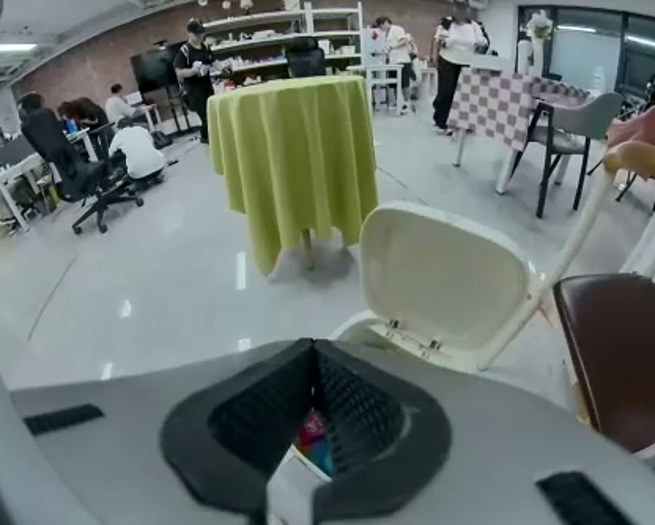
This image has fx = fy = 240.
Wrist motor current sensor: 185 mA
Prompt: Is the spot at pixel (x=276, y=117) in front of the spot at pixel (x=449, y=161), as seen from the camera? Answer yes or no.
Response: yes

Prompt: From the camera, how far is the spot at pixel (x=243, y=287)? Report lengths in millimeters.
Response: Close to 1001 mm.

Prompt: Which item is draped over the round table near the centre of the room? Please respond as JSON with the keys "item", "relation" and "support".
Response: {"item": "yellow-green tablecloth", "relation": "on", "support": "round table"}

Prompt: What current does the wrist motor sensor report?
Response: The wrist motor sensor reports a current of 185 mA.

Prompt: Let me know the depth of the spot at pixel (x=537, y=267). Report lengths in millimeters.
Response: 906 mm or so.

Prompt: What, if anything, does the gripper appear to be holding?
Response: Nothing, as far as visible

Prompt: What's the distance to the trash bin lid located at (x=444, y=281) from the camera position? Report lengths in millimeters.
Response: 292 mm from the camera.

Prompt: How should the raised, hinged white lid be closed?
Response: Lower it gently by its free edge

